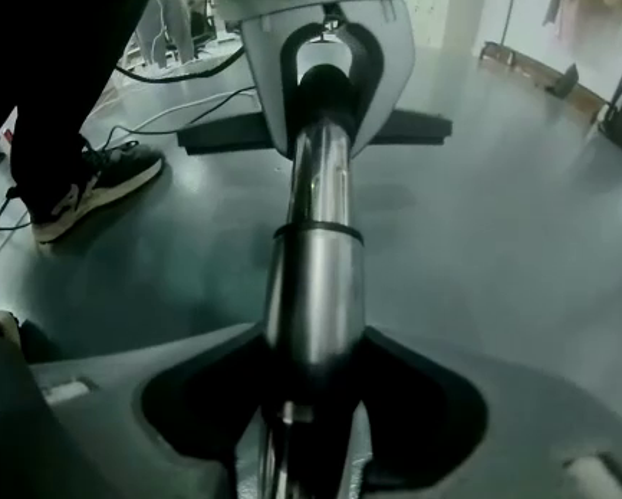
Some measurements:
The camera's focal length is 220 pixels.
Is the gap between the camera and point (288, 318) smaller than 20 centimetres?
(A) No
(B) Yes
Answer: (B)
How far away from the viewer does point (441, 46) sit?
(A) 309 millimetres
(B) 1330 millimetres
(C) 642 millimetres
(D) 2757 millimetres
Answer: (B)
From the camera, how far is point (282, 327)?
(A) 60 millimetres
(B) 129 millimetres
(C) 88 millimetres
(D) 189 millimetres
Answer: (C)
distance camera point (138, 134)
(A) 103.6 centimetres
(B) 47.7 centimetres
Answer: (B)
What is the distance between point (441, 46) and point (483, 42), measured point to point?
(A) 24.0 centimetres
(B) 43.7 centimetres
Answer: (B)
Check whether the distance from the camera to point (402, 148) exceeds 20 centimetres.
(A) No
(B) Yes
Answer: (B)
